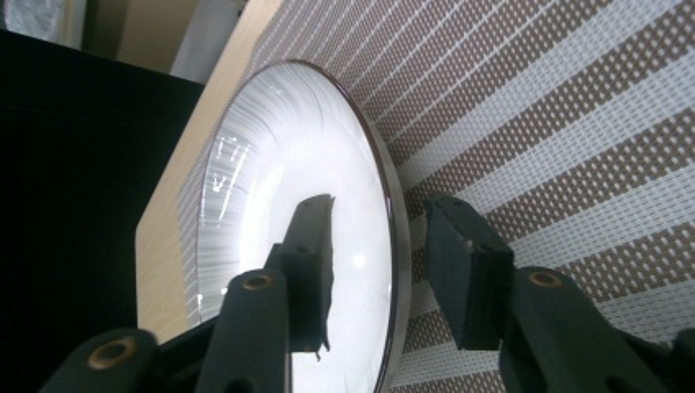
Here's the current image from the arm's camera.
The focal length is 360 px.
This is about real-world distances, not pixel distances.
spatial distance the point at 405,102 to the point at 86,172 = 1.391m
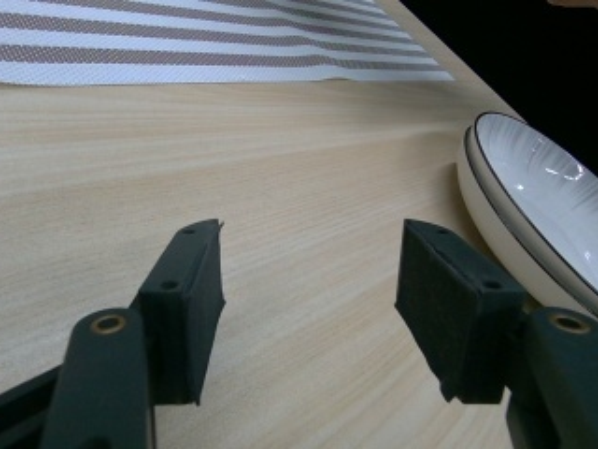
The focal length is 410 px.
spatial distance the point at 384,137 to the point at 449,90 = 0.184m
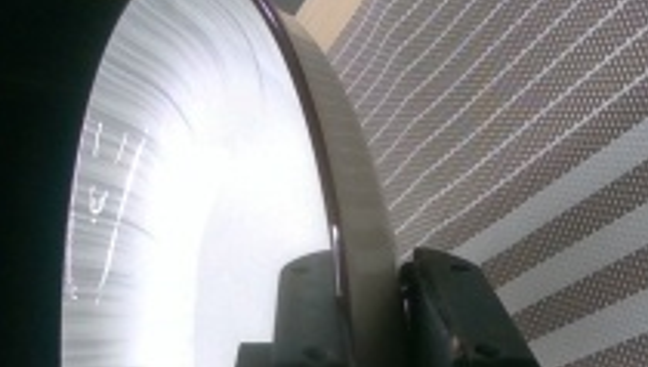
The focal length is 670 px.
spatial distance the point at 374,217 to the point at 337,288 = 0.015m
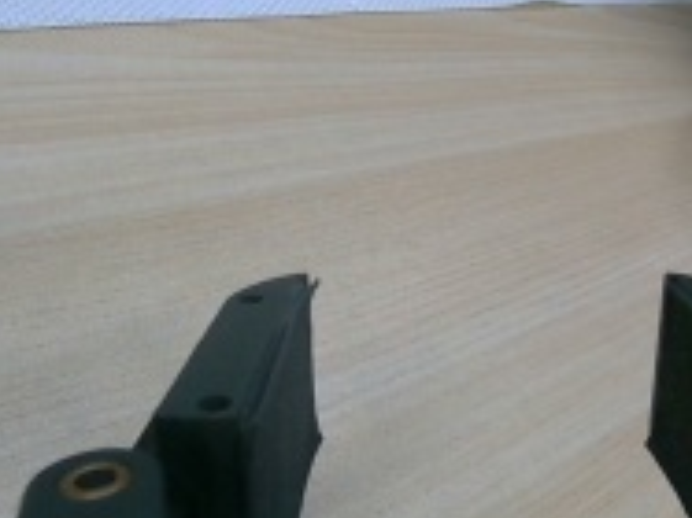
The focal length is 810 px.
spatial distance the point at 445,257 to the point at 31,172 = 0.089m
